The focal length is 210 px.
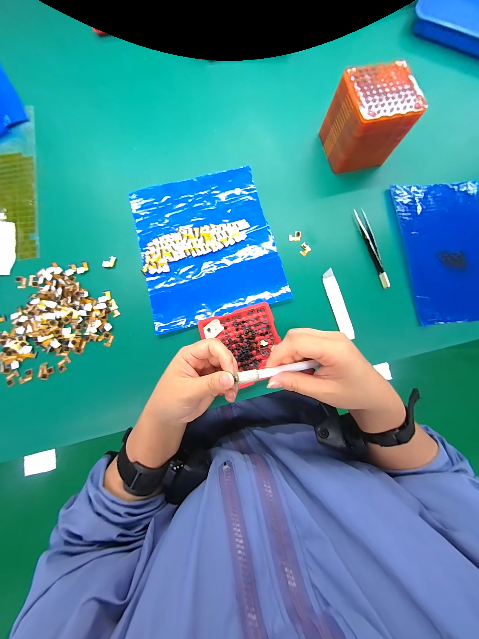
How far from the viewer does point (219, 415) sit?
13.09 inches

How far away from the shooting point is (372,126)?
26.6 centimetres

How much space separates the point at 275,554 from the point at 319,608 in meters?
0.038

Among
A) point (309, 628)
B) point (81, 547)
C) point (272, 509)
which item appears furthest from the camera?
point (81, 547)

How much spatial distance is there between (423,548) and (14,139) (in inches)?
27.85

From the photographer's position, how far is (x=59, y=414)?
0.290 meters

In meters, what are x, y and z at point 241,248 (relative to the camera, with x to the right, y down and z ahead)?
(0.004, -0.106, 0.309)

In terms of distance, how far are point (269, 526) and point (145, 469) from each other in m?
0.138

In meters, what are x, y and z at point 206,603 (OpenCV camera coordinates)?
(-0.023, 0.196, 0.143)

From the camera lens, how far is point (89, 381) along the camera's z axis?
0.905 ft

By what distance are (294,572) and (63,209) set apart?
1.684 feet

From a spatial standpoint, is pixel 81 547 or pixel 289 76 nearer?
pixel 81 547

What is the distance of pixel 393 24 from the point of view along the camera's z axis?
1.285 ft

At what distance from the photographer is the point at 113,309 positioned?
0.289m

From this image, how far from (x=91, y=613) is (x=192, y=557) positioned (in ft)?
0.229

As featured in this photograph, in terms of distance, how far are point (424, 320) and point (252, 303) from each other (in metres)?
0.245

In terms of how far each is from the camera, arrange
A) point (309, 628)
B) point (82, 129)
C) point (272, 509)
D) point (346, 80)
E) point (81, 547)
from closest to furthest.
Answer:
point (309, 628)
point (272, 509)
point (81, 547)
point (346, 80)
point (82, 129)

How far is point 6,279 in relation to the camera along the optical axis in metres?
0.296

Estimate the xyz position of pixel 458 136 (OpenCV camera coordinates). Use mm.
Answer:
(420, -351, 398)

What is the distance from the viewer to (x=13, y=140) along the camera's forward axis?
13.31 inches

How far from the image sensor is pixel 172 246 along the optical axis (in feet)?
0.999

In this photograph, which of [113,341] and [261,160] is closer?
[113,341]

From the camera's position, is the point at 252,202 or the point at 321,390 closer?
the point at 321,390
